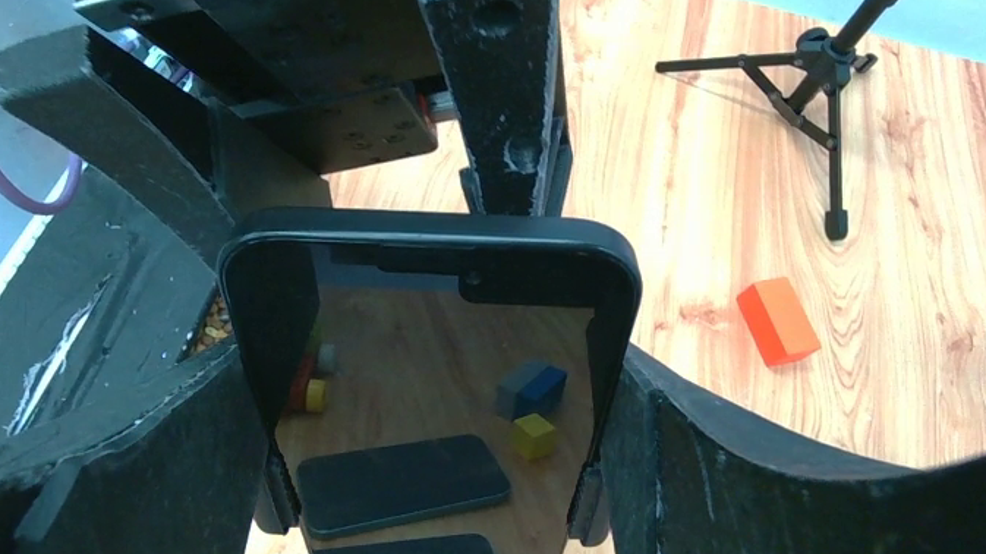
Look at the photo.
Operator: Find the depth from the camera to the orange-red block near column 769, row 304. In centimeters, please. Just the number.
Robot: 39.5
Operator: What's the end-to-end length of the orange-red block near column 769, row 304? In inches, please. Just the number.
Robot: 2.1
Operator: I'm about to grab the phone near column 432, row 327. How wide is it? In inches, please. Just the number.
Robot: 2.7
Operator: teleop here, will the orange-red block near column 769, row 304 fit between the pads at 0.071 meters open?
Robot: Yes
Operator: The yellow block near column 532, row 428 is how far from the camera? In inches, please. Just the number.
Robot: 4.8
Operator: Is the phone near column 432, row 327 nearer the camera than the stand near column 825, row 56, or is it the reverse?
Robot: phone
